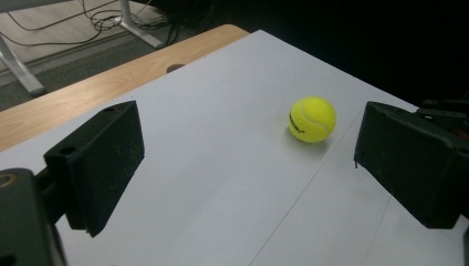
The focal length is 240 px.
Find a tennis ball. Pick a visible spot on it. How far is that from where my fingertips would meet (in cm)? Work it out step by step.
Where the fingertips would meet: pixel (244, 122), depth: about 10.8 cm
Tennis ball: pixel (311, 124), depth: about 32.1 cm
Ahead = object depth - fingertip depth = 32.1 - 10.8 = 21.3 cm
Right of the fingertips: about 9.8 cm
Down from the fingertips: about -0.7 cm
Distance = sqrt(ahead^2 + right^2 + down^2) = sqrt(21.3^2 + 9.8^2 + (-0.7)^2) = 23.5 cm
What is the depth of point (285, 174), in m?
0.319
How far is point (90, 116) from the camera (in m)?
0.342
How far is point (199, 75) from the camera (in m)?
0.442
